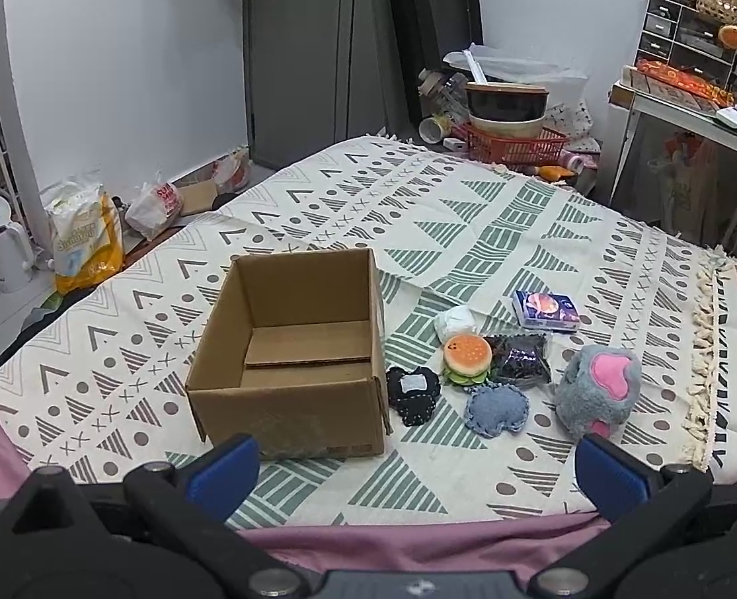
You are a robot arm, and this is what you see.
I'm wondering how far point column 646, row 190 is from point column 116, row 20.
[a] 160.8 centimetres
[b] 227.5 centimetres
a
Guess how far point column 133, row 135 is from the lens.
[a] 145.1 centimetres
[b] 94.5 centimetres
a
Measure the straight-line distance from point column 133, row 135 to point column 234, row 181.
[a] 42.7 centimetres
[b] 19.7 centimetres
a
